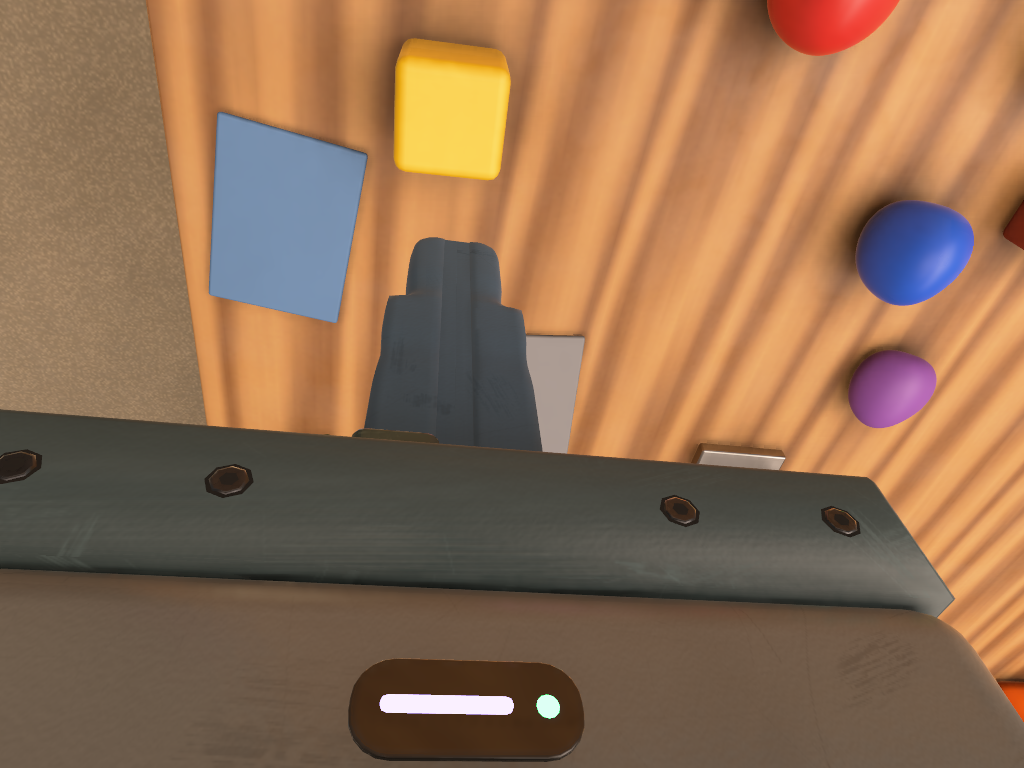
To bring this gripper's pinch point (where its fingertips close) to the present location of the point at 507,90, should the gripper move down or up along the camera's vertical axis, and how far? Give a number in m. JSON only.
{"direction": "up", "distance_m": 0.106}

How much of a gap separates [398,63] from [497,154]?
59 mm

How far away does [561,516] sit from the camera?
7.2 centimetres

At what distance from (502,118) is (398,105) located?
0.05 m

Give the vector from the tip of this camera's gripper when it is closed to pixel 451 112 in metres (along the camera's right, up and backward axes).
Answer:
(-0.013, 0.097, -0.135)

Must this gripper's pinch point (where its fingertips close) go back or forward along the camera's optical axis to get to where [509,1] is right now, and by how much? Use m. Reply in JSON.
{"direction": "forward", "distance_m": 0.155}

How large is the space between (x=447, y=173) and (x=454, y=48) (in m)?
0.06

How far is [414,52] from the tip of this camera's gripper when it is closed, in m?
0.18

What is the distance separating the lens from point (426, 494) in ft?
0.24

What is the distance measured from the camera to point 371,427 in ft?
0.32

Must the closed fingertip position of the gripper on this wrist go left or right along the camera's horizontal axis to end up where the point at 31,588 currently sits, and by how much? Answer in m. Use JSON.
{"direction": "left", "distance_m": 0.026}

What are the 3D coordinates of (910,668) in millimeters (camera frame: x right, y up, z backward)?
(39, -28, -63)

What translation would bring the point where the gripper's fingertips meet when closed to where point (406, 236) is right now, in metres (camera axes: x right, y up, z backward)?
(-0.048, 0.061, -0.225)

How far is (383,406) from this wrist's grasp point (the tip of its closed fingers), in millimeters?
67

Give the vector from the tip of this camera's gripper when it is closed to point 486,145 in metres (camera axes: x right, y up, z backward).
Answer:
(0.003, 0.086, -0.145)

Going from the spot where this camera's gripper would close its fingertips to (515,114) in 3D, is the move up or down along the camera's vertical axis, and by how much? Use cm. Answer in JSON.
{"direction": "up", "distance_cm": 11.8}

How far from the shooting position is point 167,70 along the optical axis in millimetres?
325

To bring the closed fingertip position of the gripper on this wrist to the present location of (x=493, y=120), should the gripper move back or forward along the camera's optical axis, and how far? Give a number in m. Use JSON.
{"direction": "forward", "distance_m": 0.139}

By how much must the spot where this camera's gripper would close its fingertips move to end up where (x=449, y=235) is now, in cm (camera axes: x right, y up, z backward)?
(-2.3, 6.2, -22.7)

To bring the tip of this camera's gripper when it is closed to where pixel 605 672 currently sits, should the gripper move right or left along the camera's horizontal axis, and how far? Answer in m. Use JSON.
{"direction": "right", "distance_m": 0.023}
